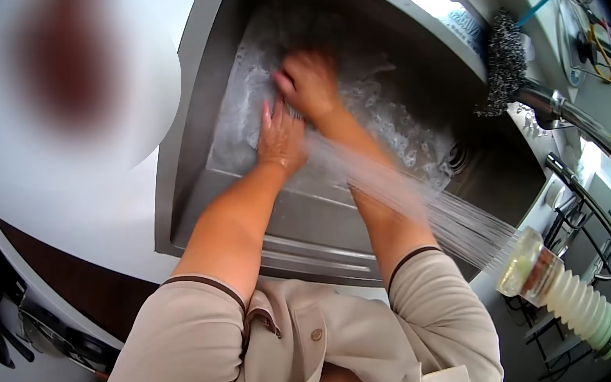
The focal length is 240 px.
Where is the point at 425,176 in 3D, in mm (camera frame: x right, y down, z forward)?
(318, -41, 581)

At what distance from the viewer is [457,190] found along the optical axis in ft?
2.040

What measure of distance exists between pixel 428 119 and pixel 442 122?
47 mm

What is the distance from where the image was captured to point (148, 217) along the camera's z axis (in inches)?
10.09

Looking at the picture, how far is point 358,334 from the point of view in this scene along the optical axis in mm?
187

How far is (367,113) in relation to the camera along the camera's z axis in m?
0.456

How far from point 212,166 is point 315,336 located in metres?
0.385

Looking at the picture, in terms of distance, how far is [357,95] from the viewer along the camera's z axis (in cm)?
42.9

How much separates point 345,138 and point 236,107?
201 mm

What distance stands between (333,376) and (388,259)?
0.165 metres

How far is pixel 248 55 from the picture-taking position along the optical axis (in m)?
0.353

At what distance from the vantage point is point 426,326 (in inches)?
7.32

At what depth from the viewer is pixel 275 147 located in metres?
0.433

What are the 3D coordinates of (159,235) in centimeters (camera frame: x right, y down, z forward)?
(-19.5, 5.8, 27.7)

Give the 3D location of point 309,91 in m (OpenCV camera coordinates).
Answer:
(0.008, -0.157, 0.357)

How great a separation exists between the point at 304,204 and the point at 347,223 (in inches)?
4.14

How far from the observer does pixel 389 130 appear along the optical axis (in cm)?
48.5
